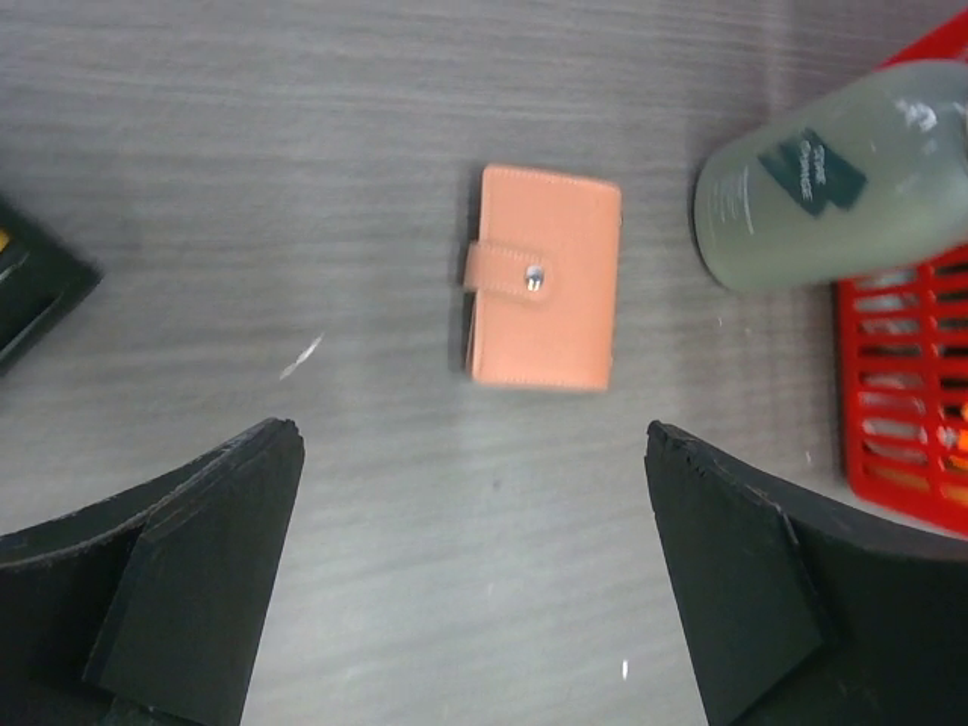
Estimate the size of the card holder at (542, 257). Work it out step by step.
Actual size ≈ 10.5 cm
Opposite edges: (533, 385), (547, 171)
Size in pixels = √((547 - 533)² + (385 - 171)²) = 214 px
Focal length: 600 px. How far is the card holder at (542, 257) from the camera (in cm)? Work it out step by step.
Depth = focal length · actual size / size in pixels = 600 · 10.5 / 214 = 29.4 cm
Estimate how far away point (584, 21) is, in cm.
32.3
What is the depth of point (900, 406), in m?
0.329
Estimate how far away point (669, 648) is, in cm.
33.3
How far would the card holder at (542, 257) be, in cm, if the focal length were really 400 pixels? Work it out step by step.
Depth = focal length · actual size / size in pixels = 400 · 10.5 / 214 = 19.6 cm
